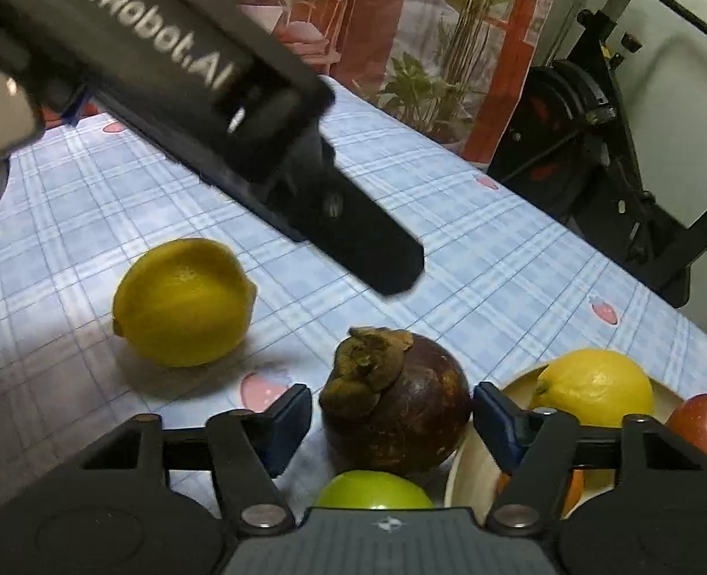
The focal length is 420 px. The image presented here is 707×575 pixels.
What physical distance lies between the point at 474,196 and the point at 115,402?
30.1 cm

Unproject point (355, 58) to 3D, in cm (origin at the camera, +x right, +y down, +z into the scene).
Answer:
(-0.2, -49.1, 83.6)

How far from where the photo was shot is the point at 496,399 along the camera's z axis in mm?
107

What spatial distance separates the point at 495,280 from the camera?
0.262 metres

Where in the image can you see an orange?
(574, 488)

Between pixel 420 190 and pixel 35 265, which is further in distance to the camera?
pixel 420 190

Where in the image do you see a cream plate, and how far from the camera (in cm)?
(470, 474), 15.5 cm

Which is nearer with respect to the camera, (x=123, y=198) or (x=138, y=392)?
(x=138, y=392)

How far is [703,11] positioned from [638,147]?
1.620 ft

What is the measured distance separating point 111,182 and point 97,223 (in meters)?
0.048

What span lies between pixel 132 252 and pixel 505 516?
0.225 m

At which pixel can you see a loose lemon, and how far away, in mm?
[183,301], 145 mm

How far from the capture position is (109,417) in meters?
0.147

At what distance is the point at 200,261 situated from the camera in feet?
0.501

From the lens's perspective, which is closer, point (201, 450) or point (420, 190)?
point (201, 450)

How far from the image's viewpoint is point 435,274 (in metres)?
0.254

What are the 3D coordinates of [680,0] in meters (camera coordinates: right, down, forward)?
(0.917, -0.837, 0.749)

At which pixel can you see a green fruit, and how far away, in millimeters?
(374, 488), 101 millimeters

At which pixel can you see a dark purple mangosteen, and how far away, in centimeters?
(401,405), 11.2 centimeters

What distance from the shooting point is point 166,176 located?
0.916 feet

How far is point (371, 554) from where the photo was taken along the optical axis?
49 millimetres

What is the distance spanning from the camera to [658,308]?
281 millimetres
